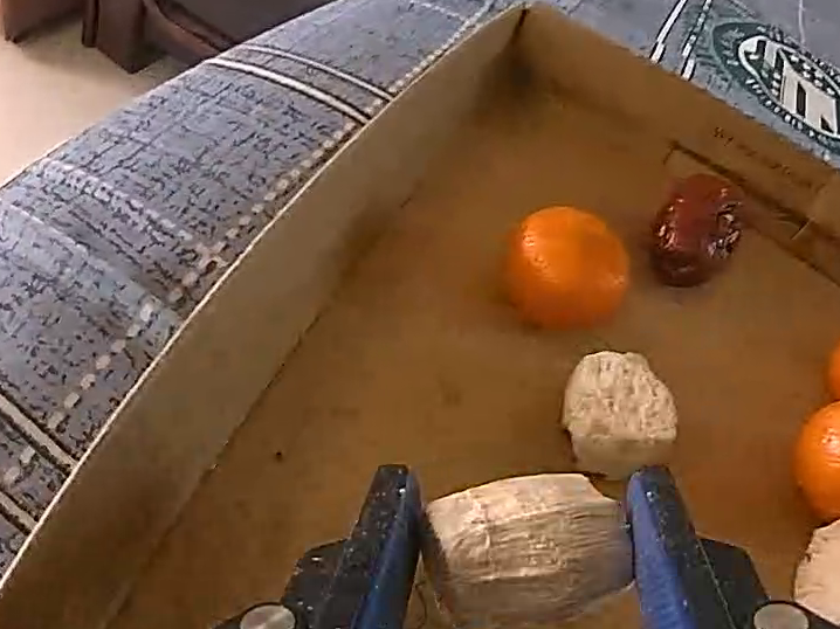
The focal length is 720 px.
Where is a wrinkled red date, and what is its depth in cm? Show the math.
Pixel: (700, 225)
Edge pixels: (662, 207), (728, 258)
Apparent size = sqrt((728 - 662)^2 + (258 - 207)^2) = 83 px
Real size ≈ 2.6 cm
Depth = focal length * real size / apparent size = 720 * 2.6 / 83 = 22.6 cm
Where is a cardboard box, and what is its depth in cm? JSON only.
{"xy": [362, 340], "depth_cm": 16.9}
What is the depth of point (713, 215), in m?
0.217
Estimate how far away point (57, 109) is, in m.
1.105
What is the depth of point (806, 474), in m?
0.176
